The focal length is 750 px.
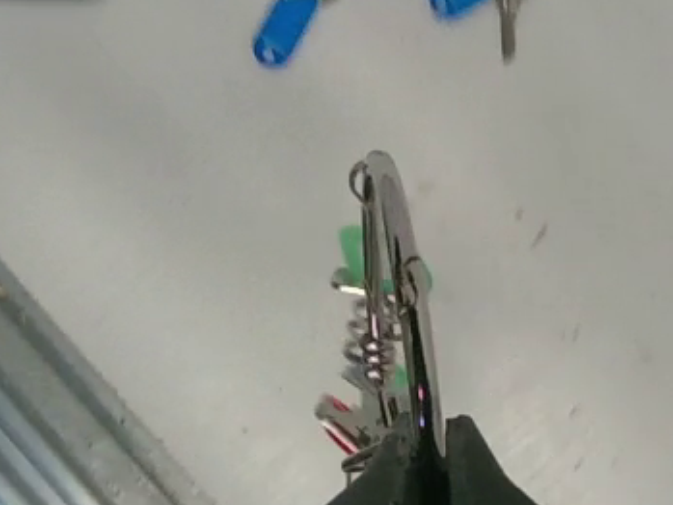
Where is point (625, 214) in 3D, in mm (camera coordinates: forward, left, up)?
(399, -158, 21)

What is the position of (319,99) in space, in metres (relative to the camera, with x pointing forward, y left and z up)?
(0.425, 0.008, 0.082)

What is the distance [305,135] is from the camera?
425 millimetres

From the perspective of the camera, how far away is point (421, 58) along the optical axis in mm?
420

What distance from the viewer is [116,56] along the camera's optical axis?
0.441m

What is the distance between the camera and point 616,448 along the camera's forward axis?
38.9cm

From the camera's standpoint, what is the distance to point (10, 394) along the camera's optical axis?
43.7 centimetres

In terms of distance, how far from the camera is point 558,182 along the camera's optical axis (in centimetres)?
40.5

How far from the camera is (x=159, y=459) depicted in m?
0.424

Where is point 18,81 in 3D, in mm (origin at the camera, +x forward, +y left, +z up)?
(447, 170, 91)

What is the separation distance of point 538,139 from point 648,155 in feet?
0.200

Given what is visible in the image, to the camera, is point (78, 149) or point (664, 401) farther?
point (78, 149)

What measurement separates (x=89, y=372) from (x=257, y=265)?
112mm

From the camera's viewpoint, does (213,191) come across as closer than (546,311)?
No

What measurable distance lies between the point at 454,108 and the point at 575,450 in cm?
19.9

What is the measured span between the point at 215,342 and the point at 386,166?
0.439ft

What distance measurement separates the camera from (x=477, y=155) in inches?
16.21

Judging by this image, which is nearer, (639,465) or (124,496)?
(639,465)

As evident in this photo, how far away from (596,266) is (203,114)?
0.756 feet

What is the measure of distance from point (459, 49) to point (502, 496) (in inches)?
14.03

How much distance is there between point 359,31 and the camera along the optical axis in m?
0.425
